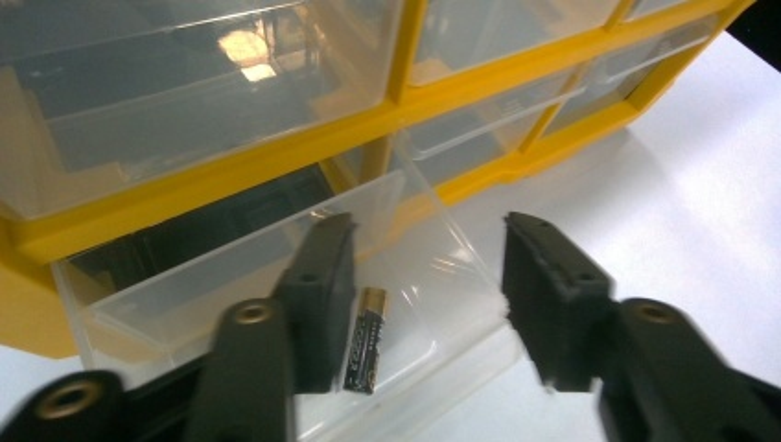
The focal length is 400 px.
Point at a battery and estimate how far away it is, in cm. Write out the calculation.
Location: (369, 319)
Endpoints: (357, 392), (376, 288)
Size in the image = √((376 − 357)² + (392 − 288)²) = 106 px
Physical size ≈ 5.1 cm
Depth = focal length × physical size / size in the image = 400 × 5.1 / 106 = 19.2 cm
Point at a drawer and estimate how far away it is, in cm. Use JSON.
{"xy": [150, 85], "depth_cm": 9.7}
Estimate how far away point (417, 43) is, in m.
0.124
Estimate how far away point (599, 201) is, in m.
0.297
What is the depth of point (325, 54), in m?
0.117
